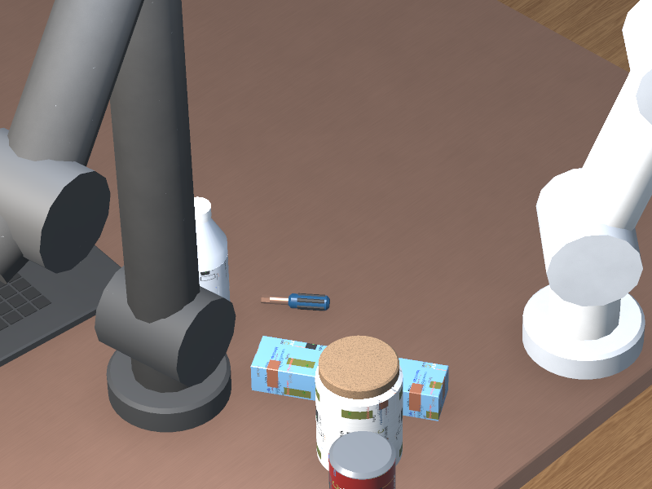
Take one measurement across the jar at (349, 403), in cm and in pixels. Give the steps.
Real span: about 8.7 cm
Opposite edges: (315, 403), (402, 403)
Span in pixels = 402 - 315 = 87 px
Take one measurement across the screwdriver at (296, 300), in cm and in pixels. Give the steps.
Real span: about 7.6 cm
Opposite edges: (261, 298), (329, 303)
Span in pixels = sqrt((329 - 261)^2 + (303 - 298)^2) = 68 px
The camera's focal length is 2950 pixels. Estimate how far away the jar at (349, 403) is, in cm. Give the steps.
Depth = focal length * real span / span in pixels = 2950 * 8.7 / 87 = 295.0 cm
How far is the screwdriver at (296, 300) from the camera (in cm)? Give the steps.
Depth = focal length * real span / span in pixels = 2950 * 7.6 / 68 = 329.7 cm
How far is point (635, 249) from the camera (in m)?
3.032
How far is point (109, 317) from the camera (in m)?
3.045
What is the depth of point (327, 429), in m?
2.996
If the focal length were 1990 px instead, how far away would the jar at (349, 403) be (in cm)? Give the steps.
Depth = focal length * real span / span in pixels = 1990 * 8.7 / 87 = 199.0 cm
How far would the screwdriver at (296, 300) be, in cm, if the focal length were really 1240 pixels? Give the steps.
Depth = focal length * real span / span in pixels = 1240 * 7.6 / 68 = 138.6 cm
